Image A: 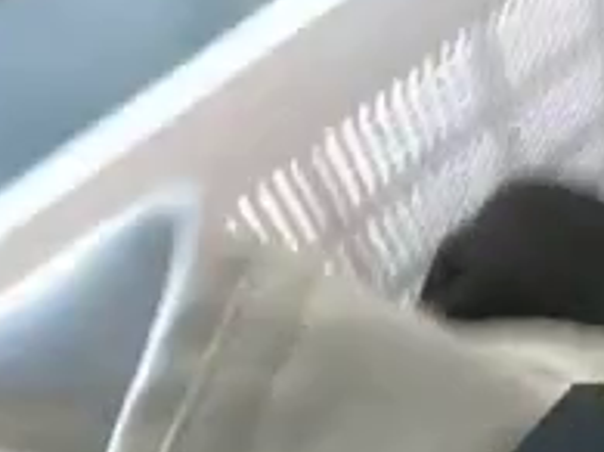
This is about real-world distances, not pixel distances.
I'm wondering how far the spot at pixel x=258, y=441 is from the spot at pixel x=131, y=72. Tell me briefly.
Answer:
Looks like 177.5 cm.
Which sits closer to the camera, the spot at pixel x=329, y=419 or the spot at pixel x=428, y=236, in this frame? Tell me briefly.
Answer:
That would be the spot at pixel x=329, y=419.
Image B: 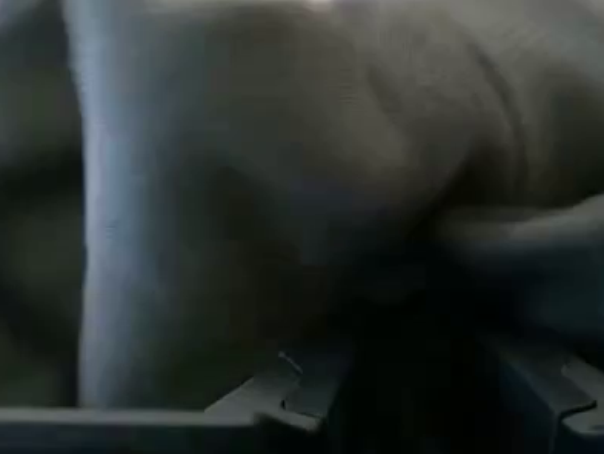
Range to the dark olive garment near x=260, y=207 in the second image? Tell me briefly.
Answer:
8.4 cm or so.
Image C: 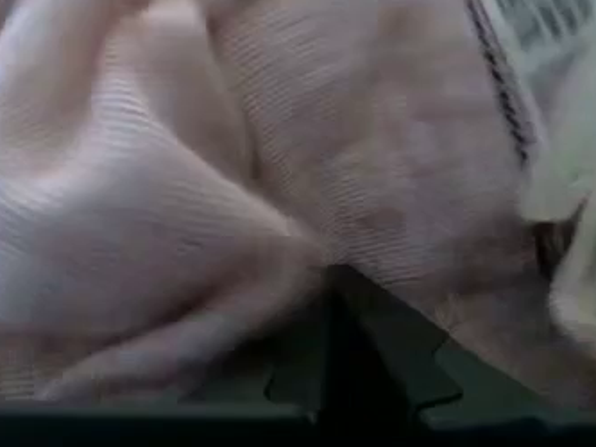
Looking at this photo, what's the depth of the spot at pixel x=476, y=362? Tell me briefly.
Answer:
Somewhere near 6.9 cm.
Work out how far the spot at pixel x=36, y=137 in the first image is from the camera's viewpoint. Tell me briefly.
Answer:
About 185.9 cm.
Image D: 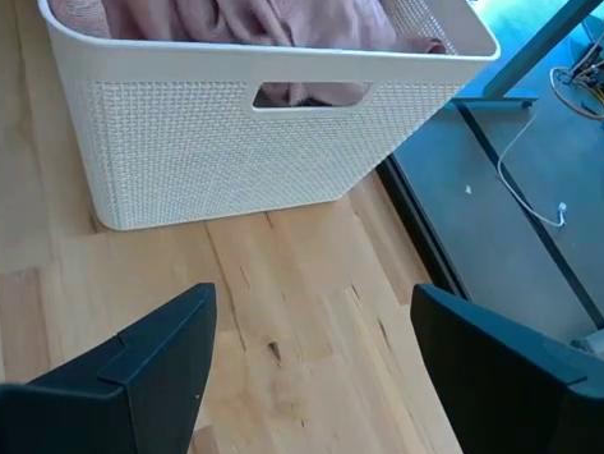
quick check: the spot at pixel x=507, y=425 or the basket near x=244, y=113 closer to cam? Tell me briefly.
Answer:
Should be the spot at pixel x=507, y=425.
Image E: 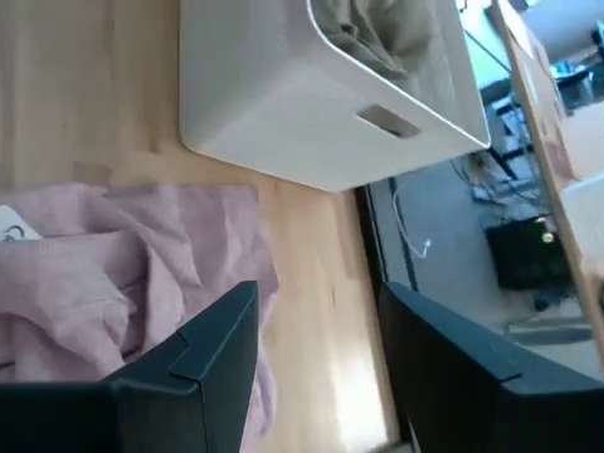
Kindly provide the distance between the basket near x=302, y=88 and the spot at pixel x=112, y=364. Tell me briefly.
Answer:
It comes to 24.2 cm.
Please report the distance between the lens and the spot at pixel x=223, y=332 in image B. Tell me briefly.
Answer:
Somewhere near 9.2 cm.
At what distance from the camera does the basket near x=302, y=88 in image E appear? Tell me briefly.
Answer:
The depth is 32.9 cm.
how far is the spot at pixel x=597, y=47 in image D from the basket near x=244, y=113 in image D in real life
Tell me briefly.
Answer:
I'd say 377.7 cm.
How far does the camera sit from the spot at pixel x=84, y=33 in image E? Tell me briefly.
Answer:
Around 40.2 cm.
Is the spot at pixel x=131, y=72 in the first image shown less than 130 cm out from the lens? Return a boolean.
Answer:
False
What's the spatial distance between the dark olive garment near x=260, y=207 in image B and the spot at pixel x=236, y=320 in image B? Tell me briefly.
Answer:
Straight line: 2.2 cm.
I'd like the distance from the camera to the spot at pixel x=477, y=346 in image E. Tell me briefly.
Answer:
7.1 cm or so.
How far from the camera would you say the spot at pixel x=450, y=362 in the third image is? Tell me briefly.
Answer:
It's 6.9 cm away.
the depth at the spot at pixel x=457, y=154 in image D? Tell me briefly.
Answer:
216.7 cm, roughly.
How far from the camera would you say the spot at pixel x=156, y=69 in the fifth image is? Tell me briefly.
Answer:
Approximately 44.9 cm.
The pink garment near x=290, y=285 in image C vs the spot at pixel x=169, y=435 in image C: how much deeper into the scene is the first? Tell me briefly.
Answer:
It's 5.5 cm farther away.
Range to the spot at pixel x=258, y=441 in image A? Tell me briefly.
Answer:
The depth is 14.5 cm.
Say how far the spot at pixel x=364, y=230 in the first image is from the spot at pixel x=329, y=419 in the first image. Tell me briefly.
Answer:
Roughly 6.8 cm in a straight line.
